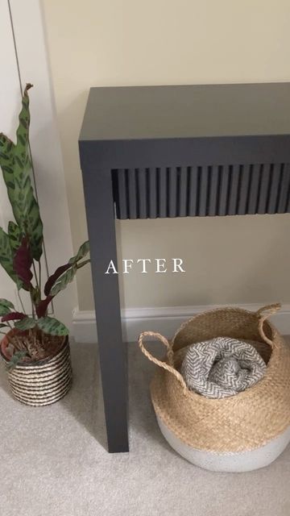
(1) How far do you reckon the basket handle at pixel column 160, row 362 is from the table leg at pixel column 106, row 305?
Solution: 0.7 ft
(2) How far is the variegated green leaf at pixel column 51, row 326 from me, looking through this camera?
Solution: Close to 6.9 ft.
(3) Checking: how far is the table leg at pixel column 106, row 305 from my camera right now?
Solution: I'd say 6.4 ft.
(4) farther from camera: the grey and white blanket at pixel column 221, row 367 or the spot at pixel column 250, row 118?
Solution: The grey and white blanket at pixel column 221, row 367 is further away.
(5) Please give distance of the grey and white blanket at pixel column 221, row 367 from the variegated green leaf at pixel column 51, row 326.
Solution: My estimate is 1.5 ft.
